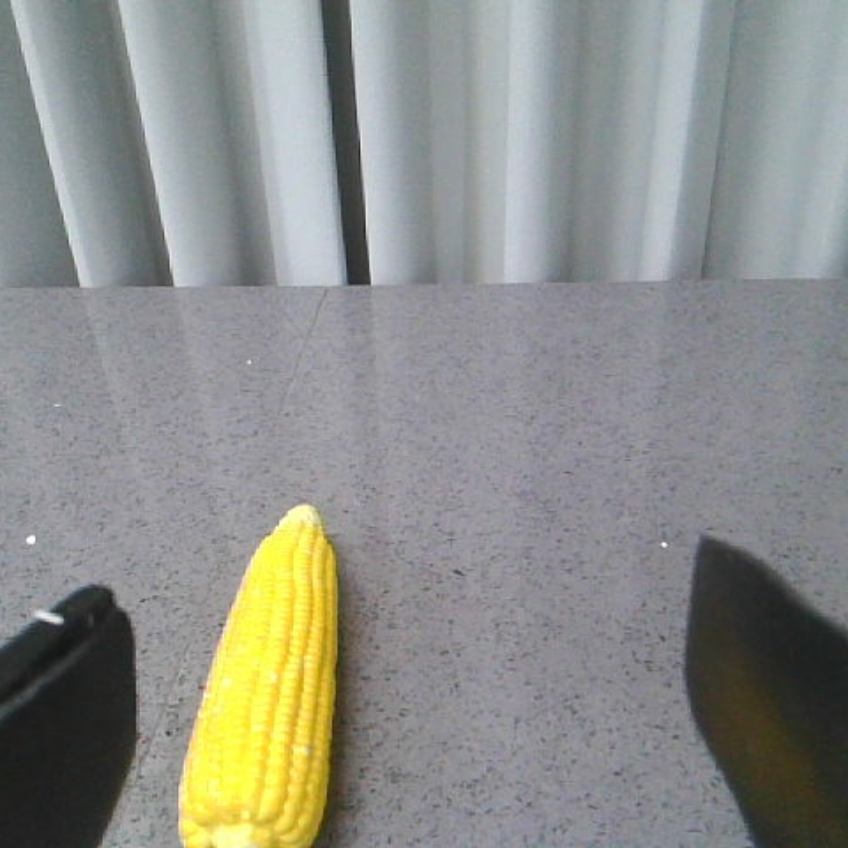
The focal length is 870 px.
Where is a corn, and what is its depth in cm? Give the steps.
Location: (267, 686)
Edge pixels: (211, 672), (336, 686)
Span in the image = sqrt((336 - 211)**2 + (686 - 672)**2) = 126 px
Physical span ~ 4.8 cm
Distance = focal length * physical span / span in the image = 870 * 4.8 / 126 = 33.1 cm
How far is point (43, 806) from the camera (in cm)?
9.1
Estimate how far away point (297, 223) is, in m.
0.740
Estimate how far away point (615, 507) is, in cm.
47.7
